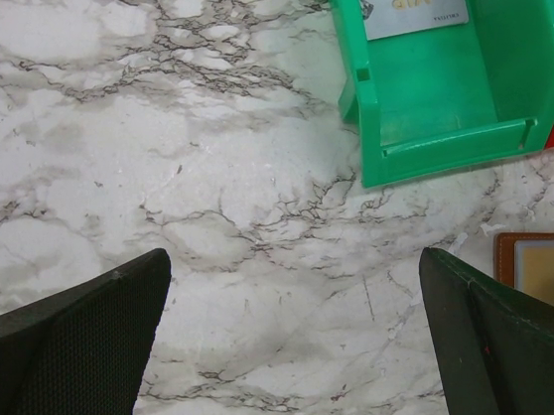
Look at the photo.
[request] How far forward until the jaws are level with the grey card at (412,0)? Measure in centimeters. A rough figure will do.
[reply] 22cm
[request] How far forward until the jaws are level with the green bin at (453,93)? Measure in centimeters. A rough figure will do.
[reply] 17cm
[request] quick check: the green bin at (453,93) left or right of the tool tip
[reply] right
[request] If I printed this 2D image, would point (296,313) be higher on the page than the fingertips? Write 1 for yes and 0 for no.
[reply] 0
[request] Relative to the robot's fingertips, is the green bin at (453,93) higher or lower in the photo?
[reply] higher
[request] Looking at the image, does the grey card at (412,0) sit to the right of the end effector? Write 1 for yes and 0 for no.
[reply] 1
